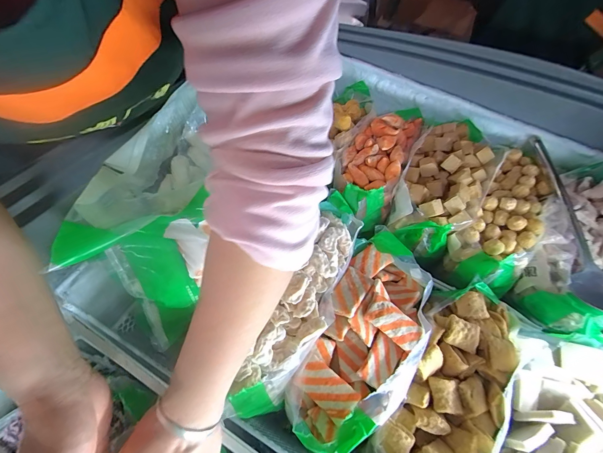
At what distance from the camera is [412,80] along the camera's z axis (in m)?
0.611

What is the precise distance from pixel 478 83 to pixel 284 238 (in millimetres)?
545

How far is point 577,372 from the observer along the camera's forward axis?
369 mm

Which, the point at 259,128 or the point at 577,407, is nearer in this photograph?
the point at 259,128

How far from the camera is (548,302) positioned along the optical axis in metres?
0.434

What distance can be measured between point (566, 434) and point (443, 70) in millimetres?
561

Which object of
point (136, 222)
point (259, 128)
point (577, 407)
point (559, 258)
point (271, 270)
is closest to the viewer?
point (259, 128)

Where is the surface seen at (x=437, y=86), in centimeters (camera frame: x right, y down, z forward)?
(26.2, -27.1, 59.1)

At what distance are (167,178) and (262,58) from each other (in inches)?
11.21

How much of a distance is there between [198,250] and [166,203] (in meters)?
0.075

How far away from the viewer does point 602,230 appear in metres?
0.469

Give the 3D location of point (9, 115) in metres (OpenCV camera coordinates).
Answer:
(-0.180, -0.068, 0.188)

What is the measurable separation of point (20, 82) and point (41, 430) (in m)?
0.231

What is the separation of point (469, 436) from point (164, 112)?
497mm

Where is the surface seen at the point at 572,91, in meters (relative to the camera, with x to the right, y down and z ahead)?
(0.443, -0.220, 0.499)

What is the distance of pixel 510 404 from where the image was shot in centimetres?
34.4

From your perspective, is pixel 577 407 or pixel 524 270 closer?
pixel 577 407

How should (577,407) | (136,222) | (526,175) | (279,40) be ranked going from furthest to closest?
(526,175)
(577,407)
(136,222)
(279,40)

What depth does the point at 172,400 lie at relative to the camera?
258 mm

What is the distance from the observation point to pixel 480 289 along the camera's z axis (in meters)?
0.435

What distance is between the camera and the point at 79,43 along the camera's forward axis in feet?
0.518

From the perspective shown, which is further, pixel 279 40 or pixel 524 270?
pixel 524 270

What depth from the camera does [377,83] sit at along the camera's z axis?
662 mm
